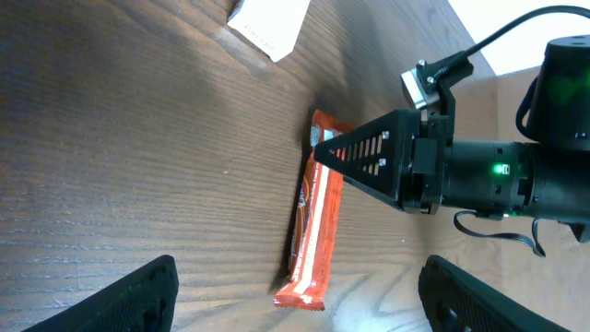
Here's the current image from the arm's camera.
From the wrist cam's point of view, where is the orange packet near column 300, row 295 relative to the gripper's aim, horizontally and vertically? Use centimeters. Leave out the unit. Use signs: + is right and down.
+0.3, +13.8

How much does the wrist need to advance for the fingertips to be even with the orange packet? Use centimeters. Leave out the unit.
10.9

